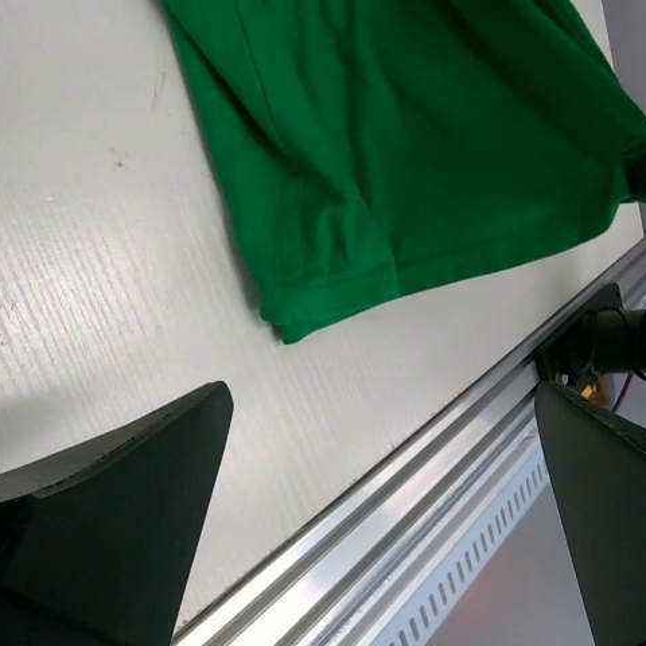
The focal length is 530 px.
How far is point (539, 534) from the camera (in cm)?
46.3
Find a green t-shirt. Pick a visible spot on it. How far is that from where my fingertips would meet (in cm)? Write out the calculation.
Where the fingertips would meet: pixel (381, 392), depth ≈ 14.9 cm
Green t-shirt: pixel (405, 147), depth ≈ 30.2 cm
Ahead = object depth - fingertip depth = 30.2 - 14.9 = 15.3 cm
Right of the fingertips ≈ 1.2 cm
Down from the fingertips ≈ -12.2 cm
Distance = √(ahead² + right² + down²) = √(15.3² + 1.2² + (-12.2)²) = 19.6 cm
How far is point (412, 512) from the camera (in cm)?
34.8
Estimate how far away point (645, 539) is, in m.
0.087
